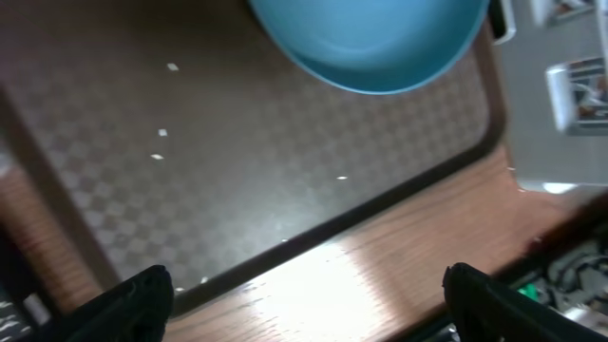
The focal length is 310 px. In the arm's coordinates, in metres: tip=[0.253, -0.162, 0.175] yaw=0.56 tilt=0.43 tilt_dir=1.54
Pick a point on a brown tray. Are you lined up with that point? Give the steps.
Brown tray: pixel (214, 210)
Where the gripper would land: (254, 189)
Error right in the picture ≈ -0.034 m
Error up in the picture ≈ -0.017 m
Picture right, in the arm's axes = (cos(yaw), sin(yaw)) = (cos(0.56), sin(0.56)) = (0.847, 0.531)
Picture up, in the arm's axes = (-sin(yaw), cos(yaw)) = (-0.531, 0.847)
Move = error right × picture right + error up × picture up = -0.034 × (0.847, 0.531) + (-0.017) × (-0.531, 0.847) = (-0.020, -0.032) m
Target = tip + move = (0.253, -0.162) + (-0.020, -0.032) = (0.233, -0.194) m
Distance to move = √((-0.020)² + (-0.032)²) = 0.038 m
Lined up (within 0.02 m)? 0.038 ≥ 0.02, so no
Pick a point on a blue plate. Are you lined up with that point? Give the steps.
Blue plate: pixel (376, 46)
Where the gripper would land: (254, 189)
Error right in the picture ≈ 0.110 m
Error up in the picture ≈ 0.129 m
Picture right, in the arm's axes = (cos(yaw), sin(yaw)) = (cos(0.56), sin(0.56)) = (0.847, 0.531)
Picture up, in the arm's axes = (-sin(yaw), cos(yaw)) = (-0.531, 0.847)
Move = error right × picture right + error up × picture up = 0.110 × (0.847, 0.531) + 0.129 × (-0.531, 0.847) = (0.025, 0.168) m
Target = tip + move = (0.253, -0.162) + (0.025, 0.168) = (0.278, 0.006) m
Distance to move = √(0.025² + 0.168²) = 0.170 m
Lined up (within 0.02 m)? 0.170 ≥ 0.02, so no
